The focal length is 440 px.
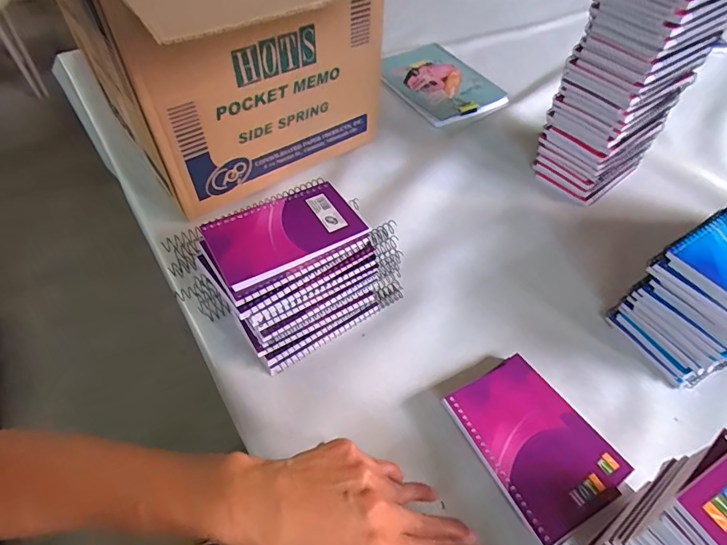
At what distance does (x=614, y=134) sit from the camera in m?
0.520

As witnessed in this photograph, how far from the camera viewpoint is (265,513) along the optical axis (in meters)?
0.248

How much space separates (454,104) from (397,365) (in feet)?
1.617

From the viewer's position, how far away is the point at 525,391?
39.9 cm

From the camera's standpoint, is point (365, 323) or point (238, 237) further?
point (365, 323)

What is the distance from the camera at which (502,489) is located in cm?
34.7

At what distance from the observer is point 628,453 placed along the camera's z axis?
383mm

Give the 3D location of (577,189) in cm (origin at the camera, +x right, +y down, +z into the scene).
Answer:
(29.5, -11.5, 60.2)

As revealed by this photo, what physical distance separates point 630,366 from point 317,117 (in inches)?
18.24

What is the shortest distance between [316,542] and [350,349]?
8.44 inches

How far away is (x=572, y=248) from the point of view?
0.542 meters

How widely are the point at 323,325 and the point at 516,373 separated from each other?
7.49 inches

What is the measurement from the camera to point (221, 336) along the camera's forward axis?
464 millimetres

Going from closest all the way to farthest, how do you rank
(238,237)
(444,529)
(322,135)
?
(444,529) < (238,237) < (322,135)

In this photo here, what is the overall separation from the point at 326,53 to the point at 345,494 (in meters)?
0.470

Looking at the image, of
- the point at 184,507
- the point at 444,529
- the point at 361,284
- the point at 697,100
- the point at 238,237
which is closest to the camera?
the point at 184,507

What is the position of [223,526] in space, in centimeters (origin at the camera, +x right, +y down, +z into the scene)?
(-7.9, 14.3, 24.7)

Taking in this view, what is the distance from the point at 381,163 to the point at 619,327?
0.373m

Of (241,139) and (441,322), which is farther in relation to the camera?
(241,139)

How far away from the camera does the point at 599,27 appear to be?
0.483 meters

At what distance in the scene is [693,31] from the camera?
44.1 cm

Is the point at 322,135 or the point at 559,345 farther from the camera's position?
the point at 322,135

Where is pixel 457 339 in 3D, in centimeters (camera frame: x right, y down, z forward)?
(9.8, 7.1, 45.9)
